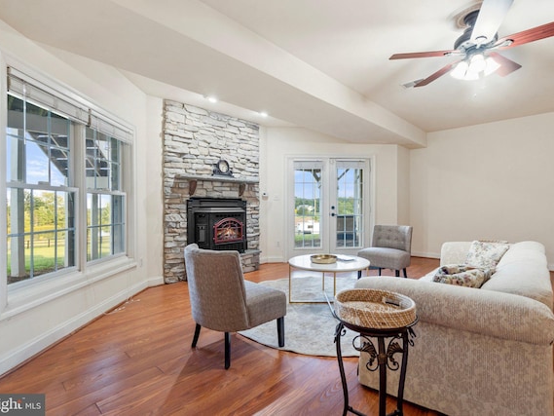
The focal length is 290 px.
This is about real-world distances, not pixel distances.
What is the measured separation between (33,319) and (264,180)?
389 centimetres

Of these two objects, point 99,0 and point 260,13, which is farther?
point 260,13

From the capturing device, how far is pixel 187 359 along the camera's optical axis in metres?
2.22

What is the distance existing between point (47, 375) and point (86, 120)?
7.14ft

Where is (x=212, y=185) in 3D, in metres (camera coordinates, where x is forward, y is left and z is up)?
(4.72, 1.02, 0.36)

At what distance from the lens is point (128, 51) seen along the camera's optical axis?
2.38m

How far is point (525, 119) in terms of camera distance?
4.79 meters

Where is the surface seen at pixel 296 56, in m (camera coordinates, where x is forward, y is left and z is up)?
(2.96, -0.20, 1.54)

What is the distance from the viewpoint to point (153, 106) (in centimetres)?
415

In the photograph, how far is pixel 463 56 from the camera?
101 inches

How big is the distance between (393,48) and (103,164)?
332cm

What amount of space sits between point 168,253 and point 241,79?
2.67 m

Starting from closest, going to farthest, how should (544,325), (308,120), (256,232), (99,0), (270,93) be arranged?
(544,325)
(99,0)
(270,93)
(308,120)
(256,232)

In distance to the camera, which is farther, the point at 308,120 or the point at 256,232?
the point at 256,232

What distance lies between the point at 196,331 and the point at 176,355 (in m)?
0.21

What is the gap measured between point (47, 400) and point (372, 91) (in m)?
4.26

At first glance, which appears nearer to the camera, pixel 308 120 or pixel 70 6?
pixel 70 6

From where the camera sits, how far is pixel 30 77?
2.31 meters

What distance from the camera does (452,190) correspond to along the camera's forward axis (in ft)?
18.5

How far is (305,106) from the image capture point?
11.9ft

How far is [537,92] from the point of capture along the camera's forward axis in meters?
3.75

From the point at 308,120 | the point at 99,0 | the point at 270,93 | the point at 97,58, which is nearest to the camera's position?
the point at 99,0

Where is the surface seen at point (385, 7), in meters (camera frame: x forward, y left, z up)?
(2.19, -0.82, 1.52)
